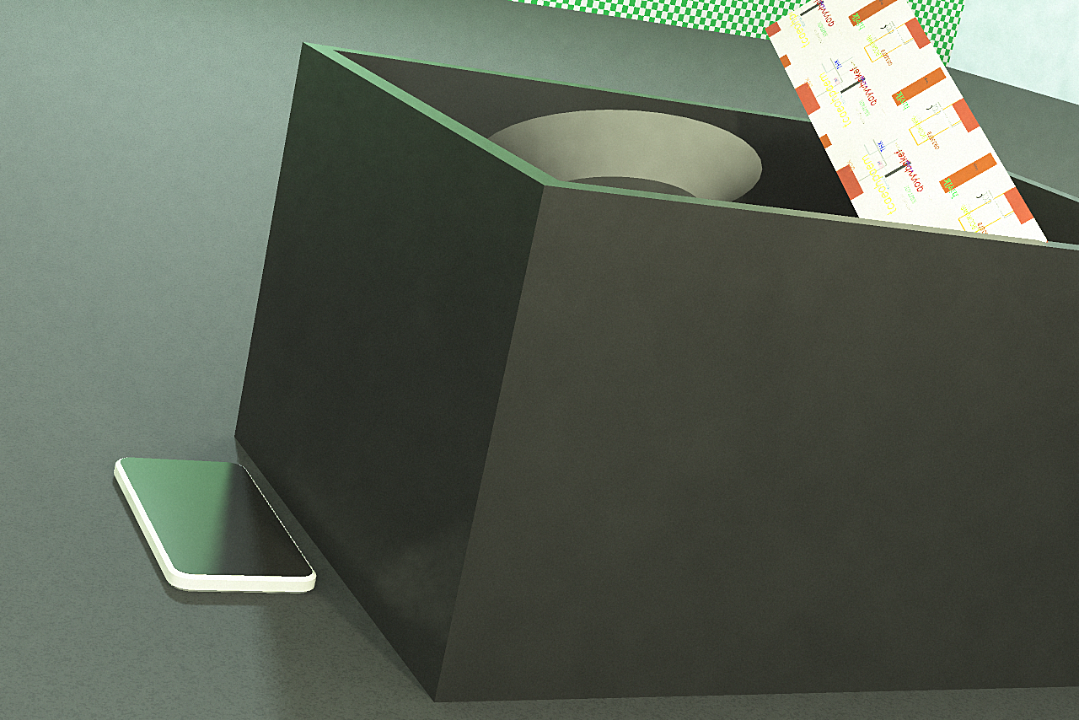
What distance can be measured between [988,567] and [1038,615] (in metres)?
0.047

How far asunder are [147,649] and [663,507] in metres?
0.220

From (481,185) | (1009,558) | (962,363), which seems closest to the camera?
(481,185)

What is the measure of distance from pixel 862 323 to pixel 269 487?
0.332 m

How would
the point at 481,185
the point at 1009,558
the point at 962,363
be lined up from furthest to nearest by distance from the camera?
the point at 1009,558, the point at 962,363, the point at 481,185

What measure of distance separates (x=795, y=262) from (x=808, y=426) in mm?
76

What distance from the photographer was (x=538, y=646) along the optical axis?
2.504 ft

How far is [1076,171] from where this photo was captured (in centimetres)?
317.8

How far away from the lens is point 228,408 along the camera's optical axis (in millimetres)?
1047

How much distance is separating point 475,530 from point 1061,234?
0.427 m

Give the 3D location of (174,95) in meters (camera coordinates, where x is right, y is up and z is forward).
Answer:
(-0.402, 0.291, 2.007)

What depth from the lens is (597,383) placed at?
2.401ft

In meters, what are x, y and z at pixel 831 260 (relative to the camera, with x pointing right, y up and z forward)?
(0.122, 0.041, 0.761)

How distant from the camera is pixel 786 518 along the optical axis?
0.797 m

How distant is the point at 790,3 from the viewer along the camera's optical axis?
4.619 metres

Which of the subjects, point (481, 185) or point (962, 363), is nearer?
point (481, 185)

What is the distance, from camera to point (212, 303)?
1.250 meters

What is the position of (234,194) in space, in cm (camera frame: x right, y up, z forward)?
(-26.6, 14.5, 159.3)

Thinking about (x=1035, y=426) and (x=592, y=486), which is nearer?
(x=592, y=486)

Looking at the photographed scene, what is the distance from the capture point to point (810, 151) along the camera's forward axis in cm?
108.7

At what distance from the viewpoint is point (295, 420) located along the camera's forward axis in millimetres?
919

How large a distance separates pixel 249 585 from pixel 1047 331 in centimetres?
37.6
